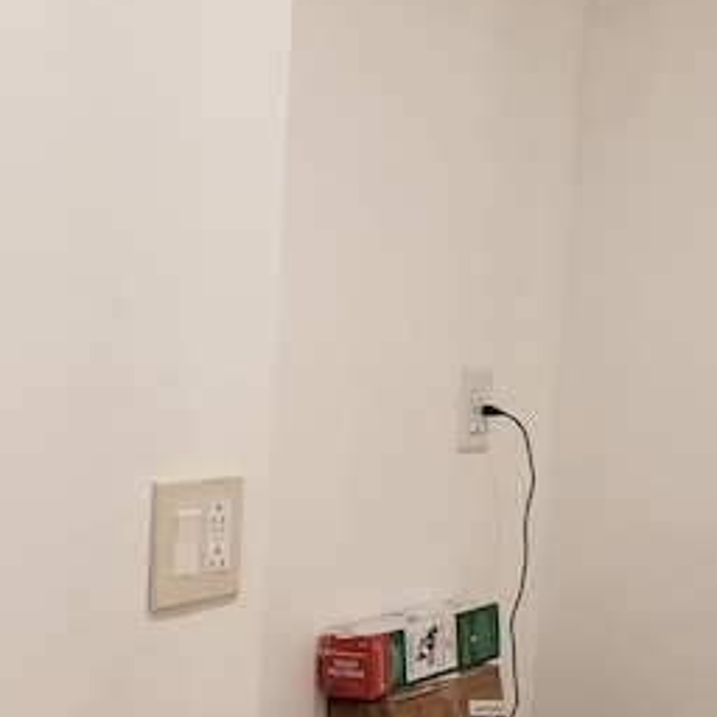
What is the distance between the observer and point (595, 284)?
97.9 inches

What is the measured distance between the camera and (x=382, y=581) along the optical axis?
2232 mm

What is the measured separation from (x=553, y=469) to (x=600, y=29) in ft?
2.15

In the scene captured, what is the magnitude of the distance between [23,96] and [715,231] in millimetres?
1252

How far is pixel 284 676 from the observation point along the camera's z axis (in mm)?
2063

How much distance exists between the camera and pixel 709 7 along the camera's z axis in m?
2.38

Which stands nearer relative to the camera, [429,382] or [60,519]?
[60,519]

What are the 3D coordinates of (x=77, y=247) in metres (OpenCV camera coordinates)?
(-0.24, -0.09, 1.45)

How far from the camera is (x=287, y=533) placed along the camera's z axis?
207cm

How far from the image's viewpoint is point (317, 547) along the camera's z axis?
2121 millimetres

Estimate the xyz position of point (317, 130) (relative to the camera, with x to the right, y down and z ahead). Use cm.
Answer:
(-5, -28, 207)

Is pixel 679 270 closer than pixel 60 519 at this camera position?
No

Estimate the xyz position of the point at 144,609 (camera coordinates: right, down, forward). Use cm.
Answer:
(-20, 24, 153)

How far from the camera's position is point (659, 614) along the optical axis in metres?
2.41

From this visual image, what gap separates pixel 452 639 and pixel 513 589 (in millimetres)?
269

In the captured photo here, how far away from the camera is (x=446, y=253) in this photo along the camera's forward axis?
229 cm

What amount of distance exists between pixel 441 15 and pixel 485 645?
86cm

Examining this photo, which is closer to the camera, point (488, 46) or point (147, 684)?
point (147, 684)

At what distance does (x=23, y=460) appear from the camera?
1419 mm

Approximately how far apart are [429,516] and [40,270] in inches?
39.3

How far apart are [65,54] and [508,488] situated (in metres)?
1.21
